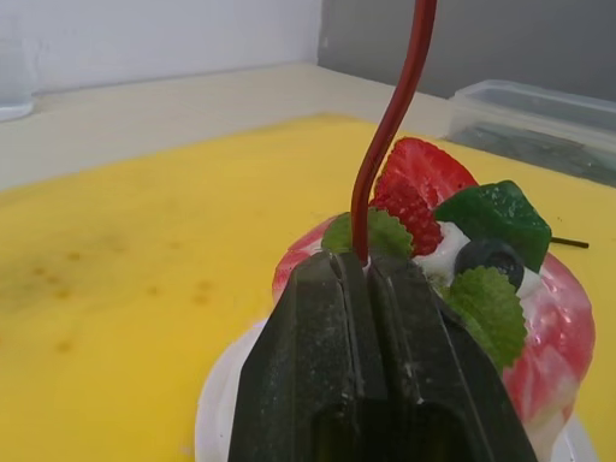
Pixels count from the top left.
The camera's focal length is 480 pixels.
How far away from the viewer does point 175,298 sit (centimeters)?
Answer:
21.0 cm or so.
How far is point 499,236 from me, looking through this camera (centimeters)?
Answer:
Point 499,236 sits about 11.4 cm away.
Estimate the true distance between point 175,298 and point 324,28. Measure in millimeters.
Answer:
That's roughly 785 mm.
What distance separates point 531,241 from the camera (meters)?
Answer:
Roughly 0.114 m.
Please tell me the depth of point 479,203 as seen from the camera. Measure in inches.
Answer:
Point 479,203 sits about 4.6 in away.
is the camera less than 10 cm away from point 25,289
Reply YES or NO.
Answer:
NO
